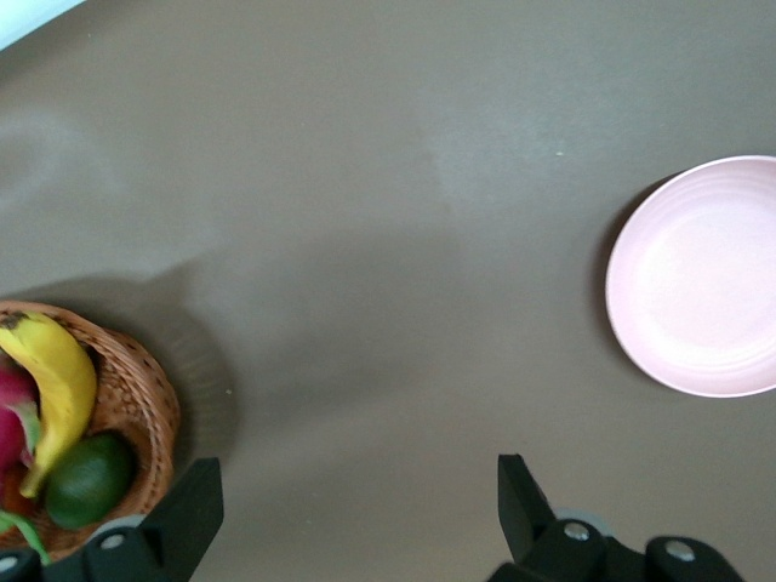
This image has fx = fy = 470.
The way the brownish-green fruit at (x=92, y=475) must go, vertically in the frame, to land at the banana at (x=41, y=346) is up.
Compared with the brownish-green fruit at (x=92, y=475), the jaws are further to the right in the image.
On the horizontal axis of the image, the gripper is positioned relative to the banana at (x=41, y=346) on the right.
